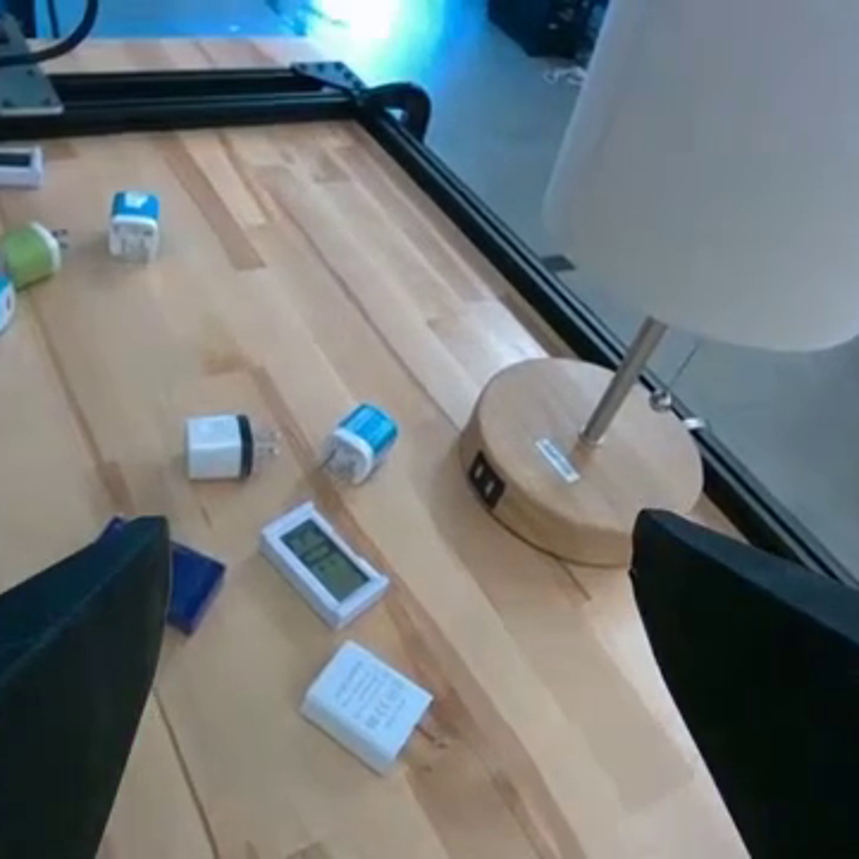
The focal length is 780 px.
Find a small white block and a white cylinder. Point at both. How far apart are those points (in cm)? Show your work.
Small white block: pixel (363, 702), depth ≈ 33.6 cm
White cylinder: pixel (793, 127), depth ≈ 25.7 cm
Gap in the image plane ≈ 26.1 cm
Depth gap = 33.6 - 25.7 = 7.9 cm
Straight-line distance = √(gap in the image plane² + depth gap²) = √(26.1² + 7.9²) = 27.3 cm
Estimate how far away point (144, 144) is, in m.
0.657
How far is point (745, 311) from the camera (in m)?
0.305
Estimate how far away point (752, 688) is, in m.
0.082
